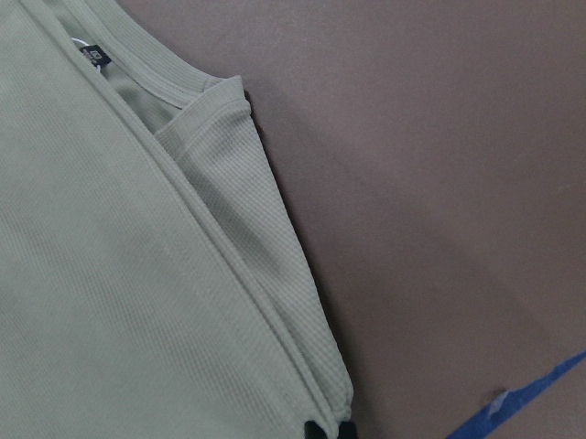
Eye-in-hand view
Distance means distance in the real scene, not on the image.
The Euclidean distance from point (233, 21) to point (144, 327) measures 17.4 centimeters.
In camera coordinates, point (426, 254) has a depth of 20.7 centimeters.
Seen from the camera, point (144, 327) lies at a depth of 20.4 centimeters.
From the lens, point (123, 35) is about 25.3 centimeters away.
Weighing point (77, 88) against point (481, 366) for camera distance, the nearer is point (481, 366).
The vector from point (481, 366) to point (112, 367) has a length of 18.0 centimeters.
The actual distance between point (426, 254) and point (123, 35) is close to 21.5 centimeters.
